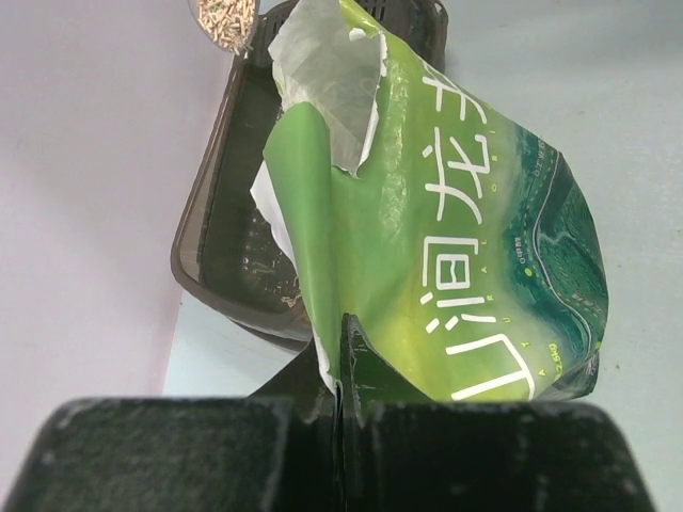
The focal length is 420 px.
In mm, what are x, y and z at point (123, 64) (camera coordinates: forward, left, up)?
(523, 281, 247)

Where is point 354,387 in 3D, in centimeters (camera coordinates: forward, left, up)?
(8.1, -0.2, -2.5)

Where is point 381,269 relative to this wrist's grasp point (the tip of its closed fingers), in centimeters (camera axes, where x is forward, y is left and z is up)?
(0.5, -1.5, 1.4)

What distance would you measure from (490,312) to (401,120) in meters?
0.09

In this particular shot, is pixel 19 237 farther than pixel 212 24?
Yes

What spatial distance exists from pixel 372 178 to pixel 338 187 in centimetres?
2.0

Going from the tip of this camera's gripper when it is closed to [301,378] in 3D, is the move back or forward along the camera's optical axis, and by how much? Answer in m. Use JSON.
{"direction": "back", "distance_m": 0.063}

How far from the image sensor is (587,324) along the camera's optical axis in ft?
0.70

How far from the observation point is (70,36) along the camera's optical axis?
0.48 meters

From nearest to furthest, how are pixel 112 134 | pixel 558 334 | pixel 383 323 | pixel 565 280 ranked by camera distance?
pixel 383 323, pixel 558 334, pixel 565 280, pixel 112 134

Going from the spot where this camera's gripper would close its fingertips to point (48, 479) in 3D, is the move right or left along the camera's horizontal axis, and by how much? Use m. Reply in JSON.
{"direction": "left", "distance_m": 0.020}

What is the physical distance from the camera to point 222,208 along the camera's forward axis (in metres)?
0.50

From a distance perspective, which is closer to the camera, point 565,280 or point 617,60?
point 565,280

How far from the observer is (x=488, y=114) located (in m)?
0.19

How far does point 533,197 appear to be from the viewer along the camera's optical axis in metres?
0.21

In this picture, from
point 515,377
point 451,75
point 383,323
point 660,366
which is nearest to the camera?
point 383,323

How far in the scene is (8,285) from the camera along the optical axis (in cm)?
46.9

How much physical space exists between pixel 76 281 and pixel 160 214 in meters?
0.14

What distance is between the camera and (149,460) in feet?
0.10

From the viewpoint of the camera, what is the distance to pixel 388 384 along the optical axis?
3.27 inches

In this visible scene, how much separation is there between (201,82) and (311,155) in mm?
576

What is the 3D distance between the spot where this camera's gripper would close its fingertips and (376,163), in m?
0.06

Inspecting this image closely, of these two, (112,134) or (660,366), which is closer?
(660,366)

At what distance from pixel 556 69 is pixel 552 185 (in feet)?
0.61

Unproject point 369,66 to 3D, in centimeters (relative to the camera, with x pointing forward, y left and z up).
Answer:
(17.0, -1.0, 7.9)

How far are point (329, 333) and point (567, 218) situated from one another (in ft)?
0.61

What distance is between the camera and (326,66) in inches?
7.00
